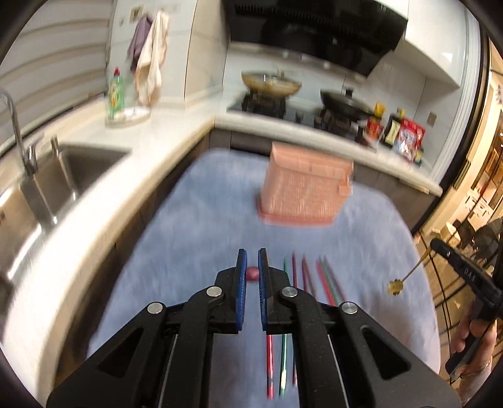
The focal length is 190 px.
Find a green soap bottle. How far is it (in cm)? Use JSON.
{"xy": [116, 91], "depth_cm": 60.3}
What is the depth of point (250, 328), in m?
0.24
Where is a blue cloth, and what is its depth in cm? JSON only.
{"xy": [194, 237], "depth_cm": 34.2}
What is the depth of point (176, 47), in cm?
53.1
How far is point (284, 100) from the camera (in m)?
0.92
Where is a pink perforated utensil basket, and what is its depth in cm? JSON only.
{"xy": [306, 187], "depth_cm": 34.8}
